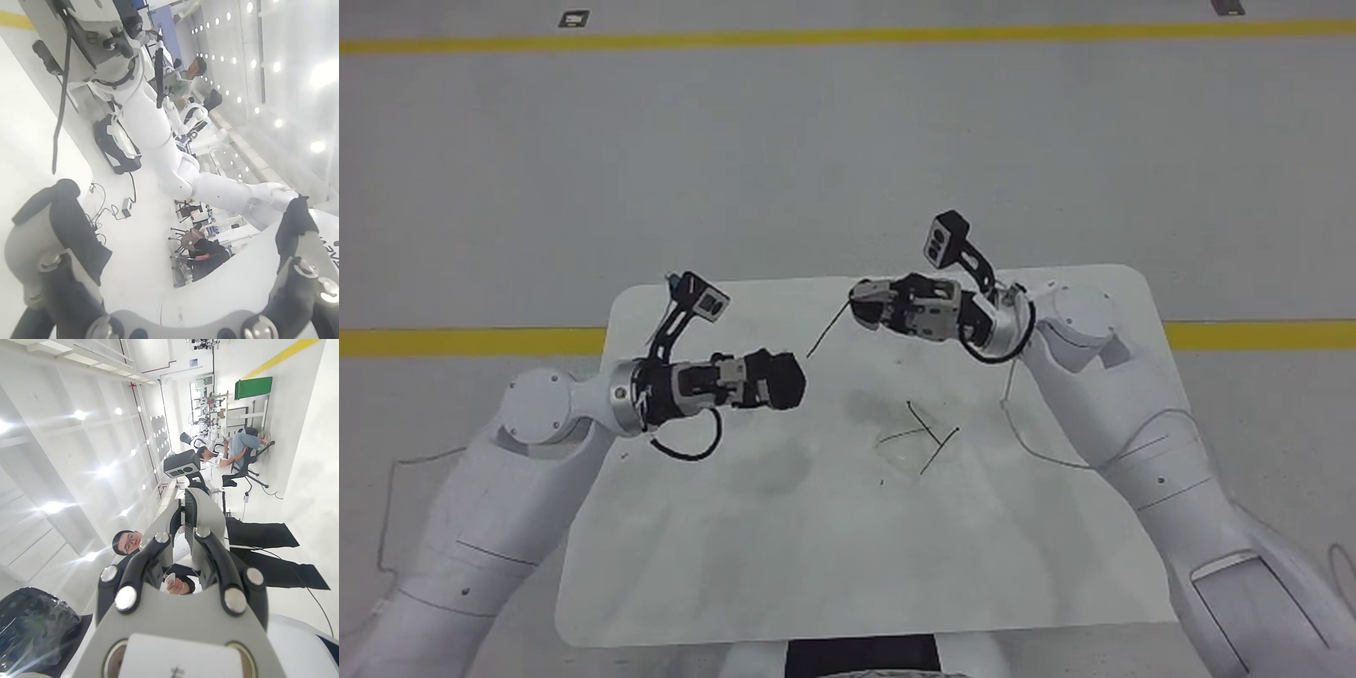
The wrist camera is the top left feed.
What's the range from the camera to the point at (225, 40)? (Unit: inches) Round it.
approx. 270 in
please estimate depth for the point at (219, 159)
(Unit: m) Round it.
approx. 6.87 m
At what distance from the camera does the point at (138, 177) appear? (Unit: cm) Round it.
approx. 365 cm
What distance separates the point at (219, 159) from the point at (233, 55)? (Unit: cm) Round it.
approx. 328 cm
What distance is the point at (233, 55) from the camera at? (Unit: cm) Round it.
approx. 686 cm
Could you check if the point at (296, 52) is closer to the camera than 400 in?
yes
